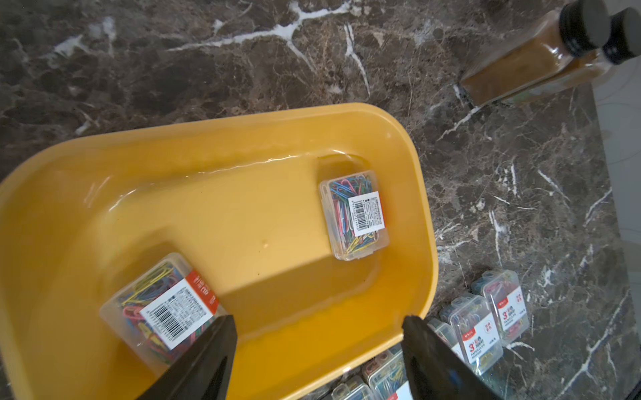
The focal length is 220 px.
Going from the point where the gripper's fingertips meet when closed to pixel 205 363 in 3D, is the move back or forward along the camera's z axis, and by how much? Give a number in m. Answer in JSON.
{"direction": "back", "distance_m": 0.024}

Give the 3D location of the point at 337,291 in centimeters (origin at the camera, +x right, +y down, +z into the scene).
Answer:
(1.9, 8.2, 21.4)

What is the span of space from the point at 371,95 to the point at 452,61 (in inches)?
5.04

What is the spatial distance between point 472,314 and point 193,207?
298 mm

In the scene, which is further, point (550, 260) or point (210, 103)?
point (550, 260)

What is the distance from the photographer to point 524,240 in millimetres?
308

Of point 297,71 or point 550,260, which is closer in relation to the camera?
point 297,71

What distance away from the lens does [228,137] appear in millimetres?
141

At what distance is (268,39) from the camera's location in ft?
0.671

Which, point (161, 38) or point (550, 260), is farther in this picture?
point (550, 260)

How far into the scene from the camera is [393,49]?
248 millimetres

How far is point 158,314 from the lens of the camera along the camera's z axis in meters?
0.148

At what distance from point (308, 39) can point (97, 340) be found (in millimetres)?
271

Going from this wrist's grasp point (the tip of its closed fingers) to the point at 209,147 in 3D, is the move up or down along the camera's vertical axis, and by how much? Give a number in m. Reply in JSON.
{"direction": "up", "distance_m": 0.083}

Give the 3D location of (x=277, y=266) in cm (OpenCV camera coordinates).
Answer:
(-3.5, 5.5, 19.7)

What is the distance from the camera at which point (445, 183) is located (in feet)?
0.874

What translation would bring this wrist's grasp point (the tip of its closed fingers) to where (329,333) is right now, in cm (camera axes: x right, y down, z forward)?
(0.9, 4.9, 8.3)

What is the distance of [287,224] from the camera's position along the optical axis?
0.201 meters

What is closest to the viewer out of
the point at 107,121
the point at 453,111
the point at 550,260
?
the point at 107,121

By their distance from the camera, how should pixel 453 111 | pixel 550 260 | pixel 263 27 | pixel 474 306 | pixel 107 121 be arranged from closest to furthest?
1. pixel 107 121
2. pixel 263 27
3. pixel 474 306
4. pixel 453 111
5. pixel 550 260

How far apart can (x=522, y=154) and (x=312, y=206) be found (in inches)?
12.34

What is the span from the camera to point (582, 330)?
0.344 metres

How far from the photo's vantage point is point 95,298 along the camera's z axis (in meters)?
0.146

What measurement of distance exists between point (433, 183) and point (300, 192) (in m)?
0.161

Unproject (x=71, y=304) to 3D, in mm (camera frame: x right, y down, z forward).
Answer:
(-141, 56, 128)

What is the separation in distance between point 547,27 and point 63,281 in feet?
1.306

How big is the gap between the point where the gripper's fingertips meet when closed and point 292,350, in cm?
9.6
